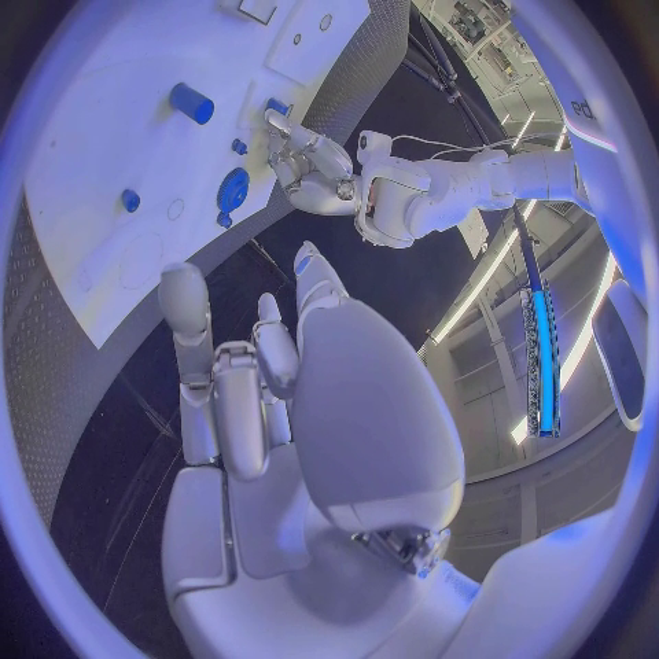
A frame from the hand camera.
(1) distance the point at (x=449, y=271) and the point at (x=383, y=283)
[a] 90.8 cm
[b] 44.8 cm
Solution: [b]
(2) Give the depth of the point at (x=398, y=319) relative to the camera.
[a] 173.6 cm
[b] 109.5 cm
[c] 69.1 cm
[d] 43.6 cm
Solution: [b]
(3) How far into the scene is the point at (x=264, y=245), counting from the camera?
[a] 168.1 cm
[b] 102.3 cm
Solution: [b]
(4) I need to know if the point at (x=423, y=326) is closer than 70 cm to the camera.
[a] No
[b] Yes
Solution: [a]
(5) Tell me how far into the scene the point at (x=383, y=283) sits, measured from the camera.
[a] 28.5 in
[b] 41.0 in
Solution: [b]
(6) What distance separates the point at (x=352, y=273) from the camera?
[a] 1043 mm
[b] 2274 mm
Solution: [a]
